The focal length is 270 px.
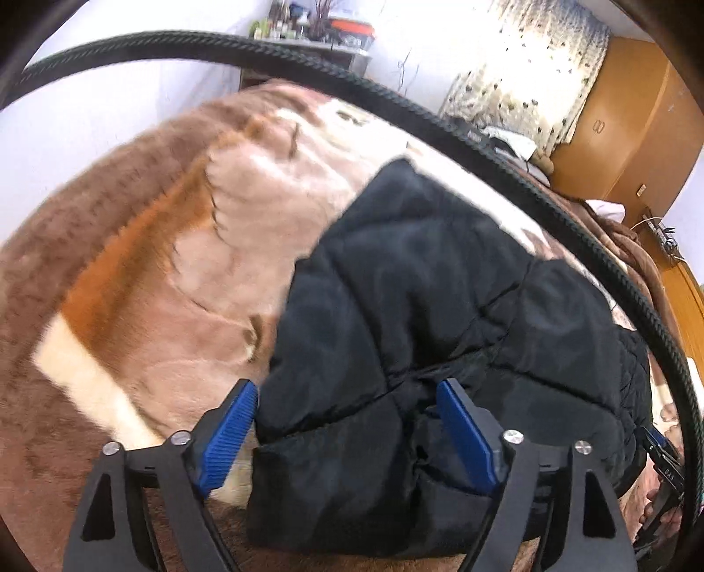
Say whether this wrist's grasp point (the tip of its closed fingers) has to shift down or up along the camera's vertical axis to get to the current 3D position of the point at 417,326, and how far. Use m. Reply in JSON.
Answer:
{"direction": "up", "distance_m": 0.025}

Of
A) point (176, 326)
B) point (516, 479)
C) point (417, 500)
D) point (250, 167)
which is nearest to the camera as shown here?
point (516, 479)

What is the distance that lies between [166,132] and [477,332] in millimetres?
503

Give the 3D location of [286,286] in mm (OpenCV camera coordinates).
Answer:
(-55, -19, 236)

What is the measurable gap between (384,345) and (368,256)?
0.142 feet

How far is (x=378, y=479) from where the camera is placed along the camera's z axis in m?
0.110

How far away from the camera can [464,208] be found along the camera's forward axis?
0.525 feet

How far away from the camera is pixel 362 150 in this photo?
44.9 centimetres

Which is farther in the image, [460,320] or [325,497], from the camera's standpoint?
[460,320]

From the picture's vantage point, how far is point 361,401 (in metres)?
0.119

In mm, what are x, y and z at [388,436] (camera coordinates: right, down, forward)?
(19, 63, 121)

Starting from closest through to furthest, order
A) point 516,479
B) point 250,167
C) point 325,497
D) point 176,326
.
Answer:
point 516,479, point 325,497, point 176,326, point 250,167

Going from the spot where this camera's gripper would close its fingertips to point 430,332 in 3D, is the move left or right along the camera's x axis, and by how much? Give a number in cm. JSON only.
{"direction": "right", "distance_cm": 4.2}

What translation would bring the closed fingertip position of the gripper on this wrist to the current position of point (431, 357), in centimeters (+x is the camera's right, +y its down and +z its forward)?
(4.5, -0.8, 0.9)

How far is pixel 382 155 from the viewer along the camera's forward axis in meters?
0.469

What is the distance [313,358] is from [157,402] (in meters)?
0.135

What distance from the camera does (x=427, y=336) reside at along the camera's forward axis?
0.440 ft

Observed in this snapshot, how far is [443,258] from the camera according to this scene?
0.141 m

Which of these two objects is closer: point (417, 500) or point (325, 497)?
point (325, 497)

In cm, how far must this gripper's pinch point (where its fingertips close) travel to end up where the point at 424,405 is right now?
4.9

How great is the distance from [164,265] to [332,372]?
200 mm

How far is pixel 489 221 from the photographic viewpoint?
167 millimetres

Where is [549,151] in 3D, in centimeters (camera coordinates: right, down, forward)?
(134.0, -104.5, 121.2)

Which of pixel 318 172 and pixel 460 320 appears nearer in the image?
pixel 460 320

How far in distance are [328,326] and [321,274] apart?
0.025 meters

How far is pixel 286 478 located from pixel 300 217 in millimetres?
270

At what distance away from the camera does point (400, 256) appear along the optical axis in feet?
0.435
